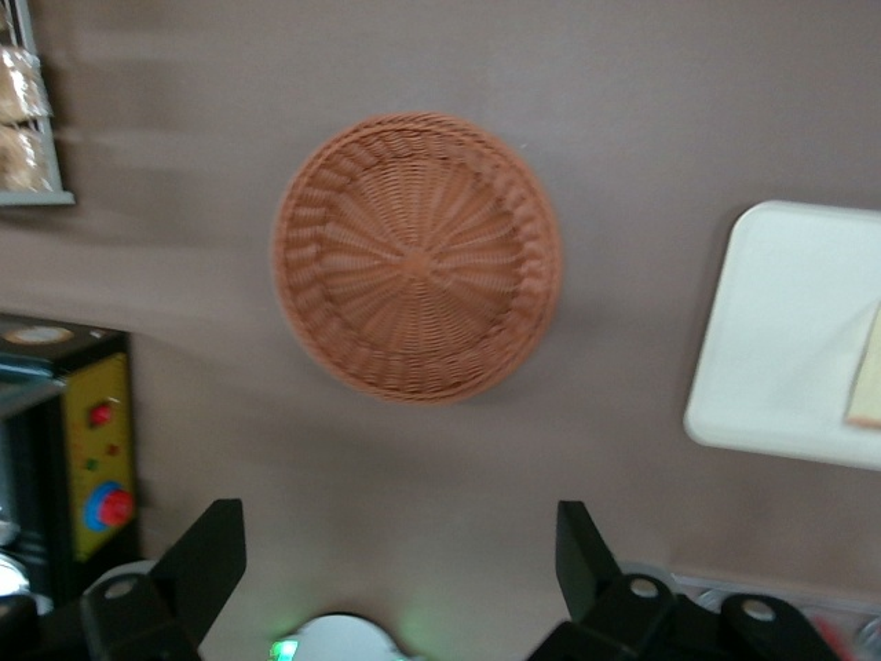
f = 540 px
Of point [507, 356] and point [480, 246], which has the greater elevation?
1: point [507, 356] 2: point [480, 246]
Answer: 1
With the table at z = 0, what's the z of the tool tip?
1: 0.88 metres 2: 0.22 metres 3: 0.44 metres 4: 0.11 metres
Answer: 3
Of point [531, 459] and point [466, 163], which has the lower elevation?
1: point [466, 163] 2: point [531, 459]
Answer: 2
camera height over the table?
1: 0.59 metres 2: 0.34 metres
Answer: 1
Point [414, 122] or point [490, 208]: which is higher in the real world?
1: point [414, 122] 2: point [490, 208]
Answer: 1
